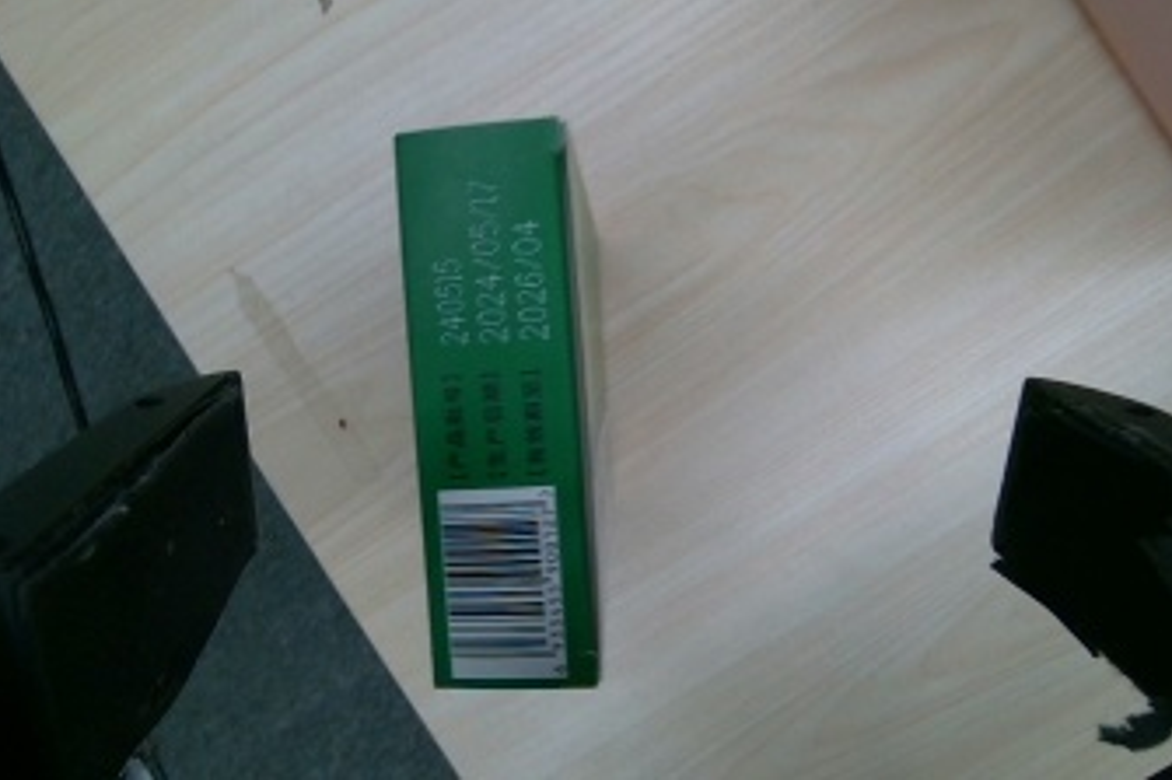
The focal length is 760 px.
Prompt: I'm curious how long the green carton is. Measure in millimeters.
Response: about 92 millimeters

Prompt: What's the green carton's width, in millimeters?
Response: about 28 millimeters

